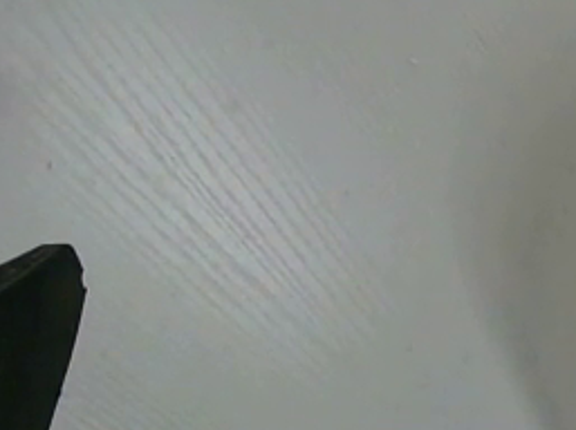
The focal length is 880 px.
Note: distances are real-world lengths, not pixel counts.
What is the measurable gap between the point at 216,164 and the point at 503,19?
0.438 ft

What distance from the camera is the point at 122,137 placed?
0.899 feet

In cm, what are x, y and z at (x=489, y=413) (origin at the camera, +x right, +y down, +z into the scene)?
(9.0, 8.8, 38.6)

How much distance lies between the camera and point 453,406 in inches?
14.68

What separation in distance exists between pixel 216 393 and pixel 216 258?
4.9 centimetres

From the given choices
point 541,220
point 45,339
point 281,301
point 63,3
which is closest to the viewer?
point 45,339

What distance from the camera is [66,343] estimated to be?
0.148 m

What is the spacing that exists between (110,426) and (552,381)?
21.0cm

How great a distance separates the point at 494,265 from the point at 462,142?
0.058m

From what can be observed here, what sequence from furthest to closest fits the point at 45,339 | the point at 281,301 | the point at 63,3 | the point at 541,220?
the point at 541,220 → the point at 281,301 → the point at 63,3 → the point at 45,339

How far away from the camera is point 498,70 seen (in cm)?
34.4

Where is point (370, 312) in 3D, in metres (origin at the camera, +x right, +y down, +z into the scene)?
(0.032, 0.037, 0.338)

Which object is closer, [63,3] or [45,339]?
[45,339]

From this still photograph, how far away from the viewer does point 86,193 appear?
0.273 metres

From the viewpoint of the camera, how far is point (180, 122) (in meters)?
0.282

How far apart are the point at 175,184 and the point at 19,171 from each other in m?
0.048

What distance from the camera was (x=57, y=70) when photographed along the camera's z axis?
0.851 ft

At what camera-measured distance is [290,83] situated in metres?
0.298

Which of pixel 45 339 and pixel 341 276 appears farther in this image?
pixel 341 276

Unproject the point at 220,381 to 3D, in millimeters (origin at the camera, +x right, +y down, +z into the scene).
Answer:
(-23, 57, 311)

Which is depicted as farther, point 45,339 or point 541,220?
point 541,220

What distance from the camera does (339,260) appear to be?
32.5 centimetres

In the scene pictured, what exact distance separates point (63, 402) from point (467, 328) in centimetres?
16.7
